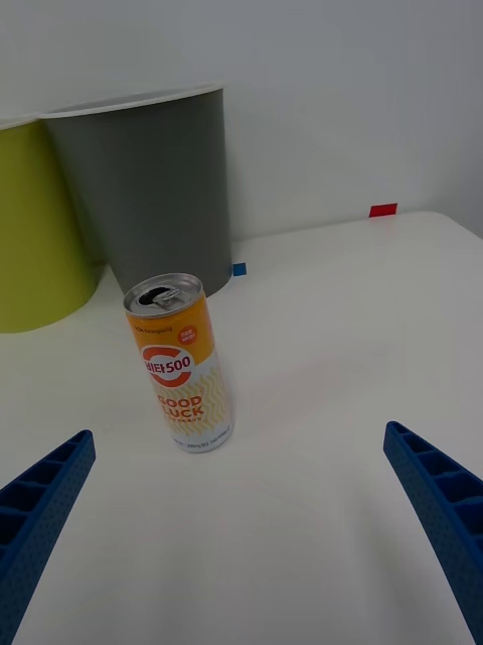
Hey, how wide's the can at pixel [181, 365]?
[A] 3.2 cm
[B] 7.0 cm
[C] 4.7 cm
C
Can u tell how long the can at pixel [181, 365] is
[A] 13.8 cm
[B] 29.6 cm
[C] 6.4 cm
A
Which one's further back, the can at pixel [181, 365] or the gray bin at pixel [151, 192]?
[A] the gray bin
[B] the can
A
